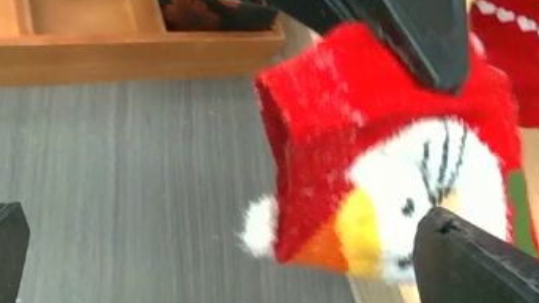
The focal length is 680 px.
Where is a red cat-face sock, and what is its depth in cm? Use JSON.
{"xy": [390, 147], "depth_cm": 15.7}
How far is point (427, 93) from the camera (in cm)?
16.3
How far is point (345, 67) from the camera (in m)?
0.154
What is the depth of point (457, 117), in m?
0.164
